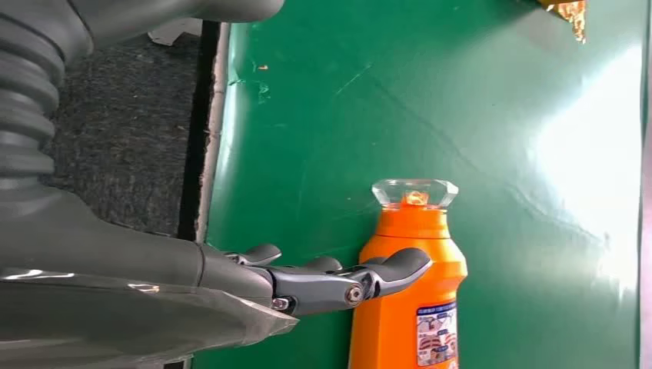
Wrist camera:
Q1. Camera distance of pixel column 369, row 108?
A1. Roughly 22.4 centimetres from the viewpoint.

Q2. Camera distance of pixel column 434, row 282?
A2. Roughly 17.7 centimetres from the viewpoint.

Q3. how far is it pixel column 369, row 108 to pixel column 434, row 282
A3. That's roughly 11.4 centimetres.

